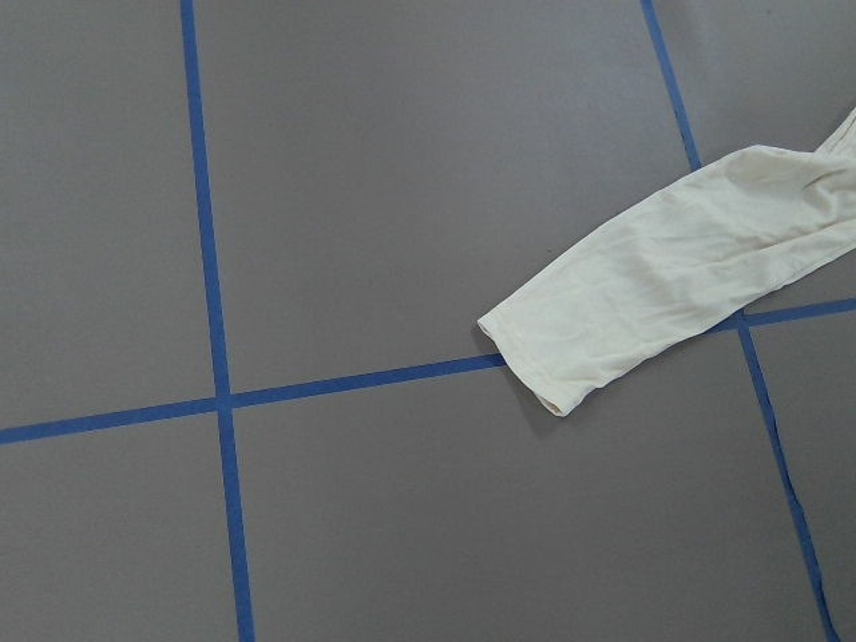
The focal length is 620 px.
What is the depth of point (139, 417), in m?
0.422
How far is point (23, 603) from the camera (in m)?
0.387
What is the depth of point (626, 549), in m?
0.440
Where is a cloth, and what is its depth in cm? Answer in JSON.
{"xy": [744, 226], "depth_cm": 51.1}
